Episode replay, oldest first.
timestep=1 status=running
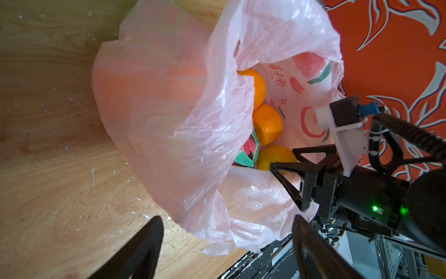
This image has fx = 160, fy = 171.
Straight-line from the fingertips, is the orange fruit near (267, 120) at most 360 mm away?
Yes
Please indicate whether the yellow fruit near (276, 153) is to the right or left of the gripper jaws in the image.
right
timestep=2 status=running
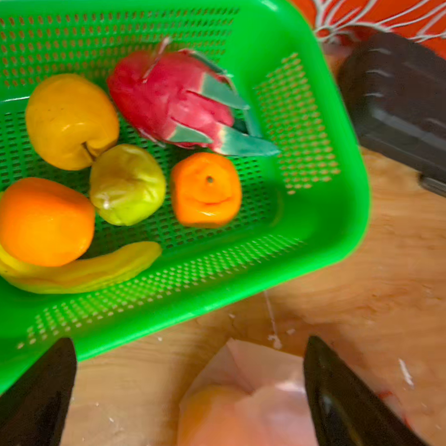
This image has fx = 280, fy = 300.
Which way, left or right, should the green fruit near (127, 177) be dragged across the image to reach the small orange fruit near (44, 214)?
left
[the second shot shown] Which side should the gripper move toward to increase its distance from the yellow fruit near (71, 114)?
right
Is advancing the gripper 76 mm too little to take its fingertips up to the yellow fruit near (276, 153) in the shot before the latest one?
Yes
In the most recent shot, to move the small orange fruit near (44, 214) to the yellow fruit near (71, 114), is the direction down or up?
up
